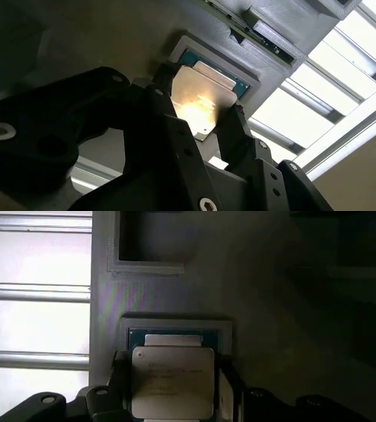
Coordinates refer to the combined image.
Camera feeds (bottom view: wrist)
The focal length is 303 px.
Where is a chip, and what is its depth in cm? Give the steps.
Position in the image: (174, 380)
Edge pixels: (132, 382), (214, 384)
Size in the image = √((214 − 132)² + (384 − 382)²) = 82 px
Physical size ≈ 4.2 cm
Distance = focal length × physical size / size in the image = 303 × 4.2 / 82 = 15.5 cm
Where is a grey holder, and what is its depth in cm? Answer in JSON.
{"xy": [264, 259], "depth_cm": 16.4}
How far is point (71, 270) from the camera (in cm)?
17.2
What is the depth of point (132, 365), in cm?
15.4
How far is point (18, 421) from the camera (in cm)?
8.8
